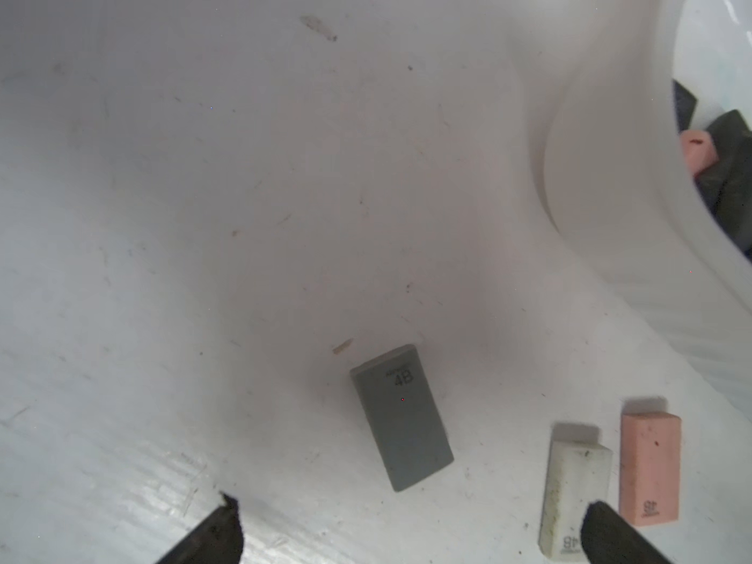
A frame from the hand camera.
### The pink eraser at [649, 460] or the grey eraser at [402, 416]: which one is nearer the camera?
The grey eraser.

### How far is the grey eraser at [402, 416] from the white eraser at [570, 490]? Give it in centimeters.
Approximately 7.8 cm.

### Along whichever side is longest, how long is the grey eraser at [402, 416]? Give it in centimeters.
Approximately 4.6 cm.

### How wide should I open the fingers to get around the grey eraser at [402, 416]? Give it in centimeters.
Approximately 2.5 cm.

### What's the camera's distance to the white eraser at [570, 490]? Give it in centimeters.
Approximately 14.8 cm.

